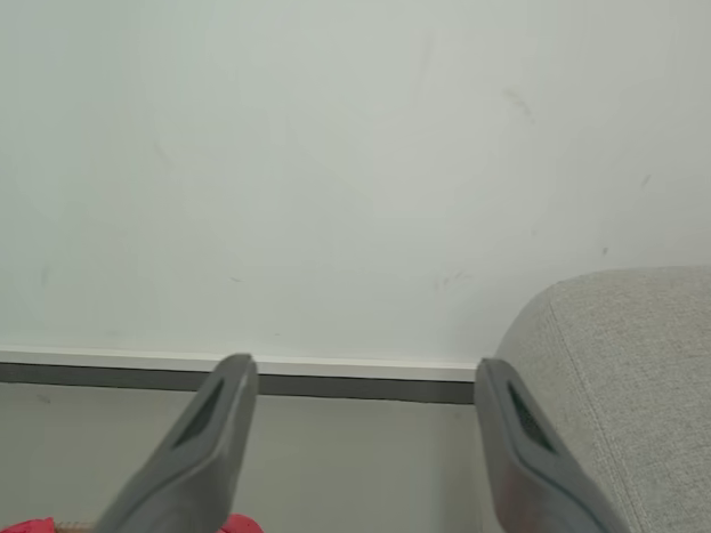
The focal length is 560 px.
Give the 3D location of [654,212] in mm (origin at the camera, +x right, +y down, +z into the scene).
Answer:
(359, -65, 670)

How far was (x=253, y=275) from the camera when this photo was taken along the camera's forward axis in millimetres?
765

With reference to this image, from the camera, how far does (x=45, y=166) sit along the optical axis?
28.73 inches

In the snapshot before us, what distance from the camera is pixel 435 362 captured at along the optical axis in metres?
0.795

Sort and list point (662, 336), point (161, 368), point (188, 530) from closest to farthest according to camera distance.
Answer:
point (188, 530) → point (662, 336) → point (161, 368)

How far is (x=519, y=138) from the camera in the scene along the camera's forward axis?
2.144 ft

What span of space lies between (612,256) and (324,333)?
15.62 inches

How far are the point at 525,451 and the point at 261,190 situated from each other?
0.660 metres

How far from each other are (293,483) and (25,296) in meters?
0.483

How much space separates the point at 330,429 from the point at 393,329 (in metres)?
0.171

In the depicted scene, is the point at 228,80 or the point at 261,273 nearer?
the point at 228,80

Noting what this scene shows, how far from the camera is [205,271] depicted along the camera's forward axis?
76.9cm

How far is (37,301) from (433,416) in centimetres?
60.5

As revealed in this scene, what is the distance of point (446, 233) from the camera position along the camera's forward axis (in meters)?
0.710

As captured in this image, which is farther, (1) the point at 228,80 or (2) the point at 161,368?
(2) the point at 161,368

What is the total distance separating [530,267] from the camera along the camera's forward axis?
71.9 cm

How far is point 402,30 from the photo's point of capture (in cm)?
62.2

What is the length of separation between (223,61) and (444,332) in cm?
43.5

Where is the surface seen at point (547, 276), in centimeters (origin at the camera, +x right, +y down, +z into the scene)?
(24.6, 1.3, 71.7)

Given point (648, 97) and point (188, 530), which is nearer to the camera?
point (188, 530)

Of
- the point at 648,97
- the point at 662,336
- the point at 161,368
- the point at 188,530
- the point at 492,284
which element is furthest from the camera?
the point at 161,368

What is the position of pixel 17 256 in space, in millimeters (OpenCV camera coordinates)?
(-476, -14, 791)

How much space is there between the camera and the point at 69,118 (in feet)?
2.296
